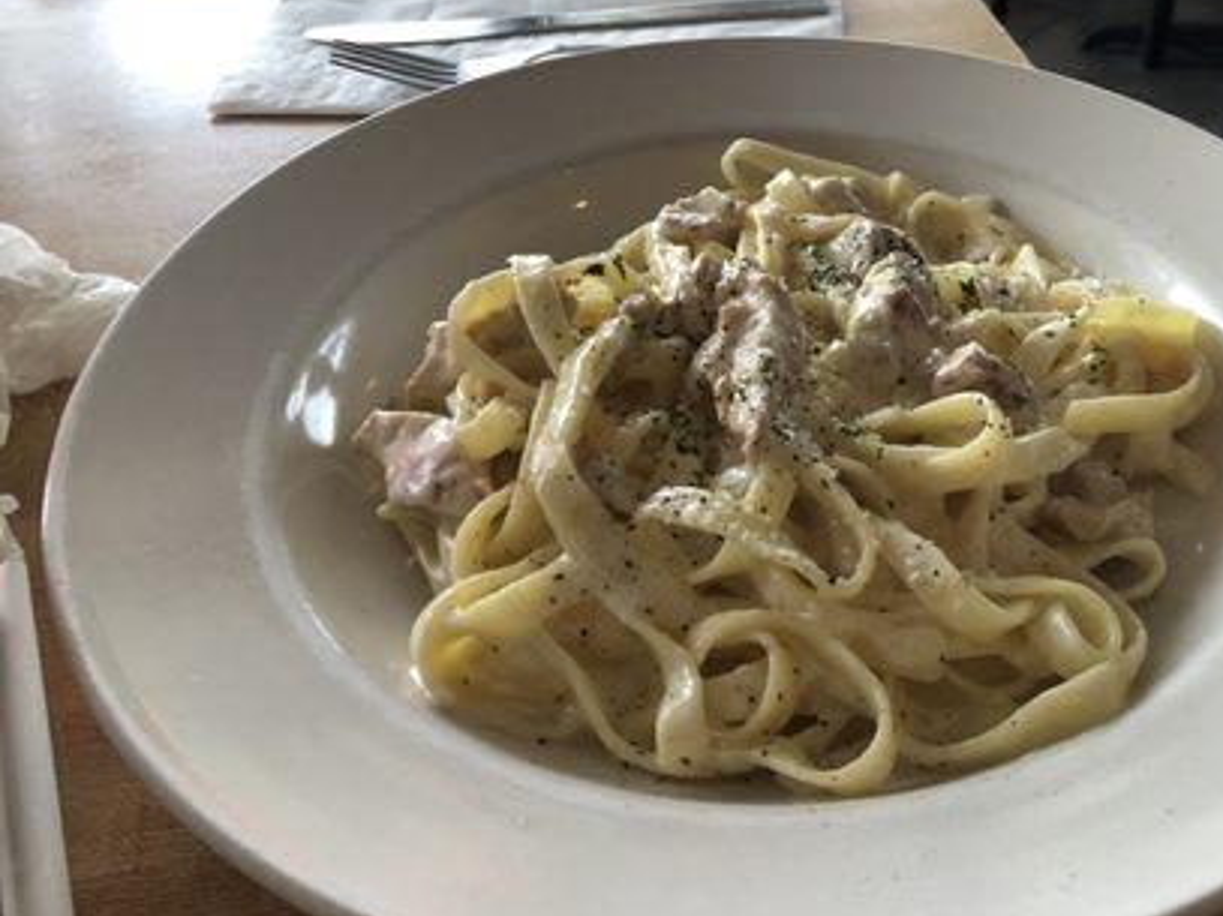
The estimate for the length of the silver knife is 0.200 m.
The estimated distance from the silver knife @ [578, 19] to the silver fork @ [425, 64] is 0.065 m.
